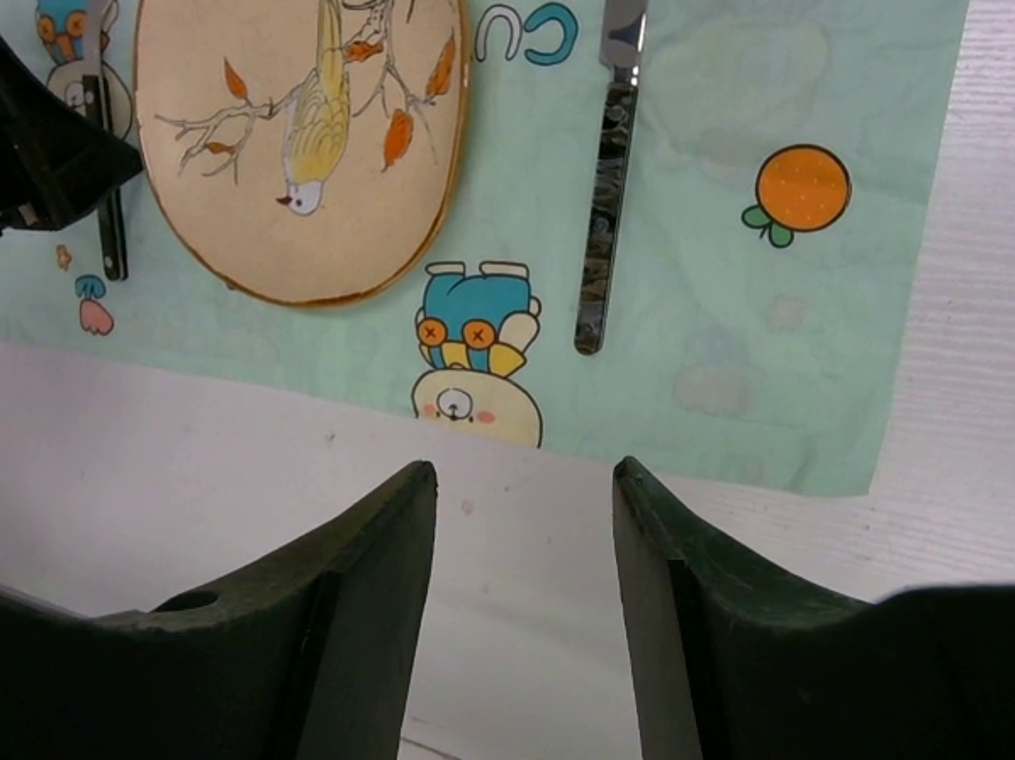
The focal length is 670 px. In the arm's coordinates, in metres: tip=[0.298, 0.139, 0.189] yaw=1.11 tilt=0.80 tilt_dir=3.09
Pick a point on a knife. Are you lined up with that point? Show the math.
Knife: at (608, 211)
Going straight down, the gripper lands at: (673, 374)
Error right in the picture ≈ -0.028 m
Error up in the picture ≈ 0.071 m
Picture right, in the arm's axes = (cos(yaw), sin(yaw)) = (cos(1.11), sin(1.11)) = (0.445, 0.896)
Picture up, in the arm's axes = (-sin(yaw), cos(yaw)) = (-0.896, 0.445)
Move = error right * picture right + error up * picture up = -0.028 * (0.445, 0.896) + 0.071 * (-0.896, 0.445) = (-0.076, 0.007) m
New position = tip + move = (0.298, 0.139) + (-0.076, 0.007) = (0.222, 0.146) m
Length of the move = sqrt((-0.076)^2 + 0.007^2) = 0.076 m
Lined up (within 0.02 m)? 0.076 >= 0.02, so no
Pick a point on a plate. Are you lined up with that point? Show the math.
Plate: at (302, 99)
Going straight down, the gripper lands at: (673, 374)
Error right in the picture ≈ -0.181 m
Error up in the picture ≈ 0.131 m
Picture right, in the arm's axes = (cos(yaw), sin(yaw)) = (cos(1.11), sin(1.11)) = (0.445, 0.896)
Picture up, in the arm's axes = (-sin(yaw), cos(yaw)) = (-0.896, 0.445)
Move = error right * picture right + error up * picture up = -0.181 * (0.445, 0.896) + 0.131 * (-0.896, 0.445) = (-0.198, -0.104) m
New position = tip + move = (0.298, 0.139) + (-0.198, -0.104) = (0.100, 0.035) m
Length of the move = sqrt((-0.198)^2 + (-0.104)^2) = 0.224 m
Lined up (within 0.02 m)? 0.224 >= 0.02, so no
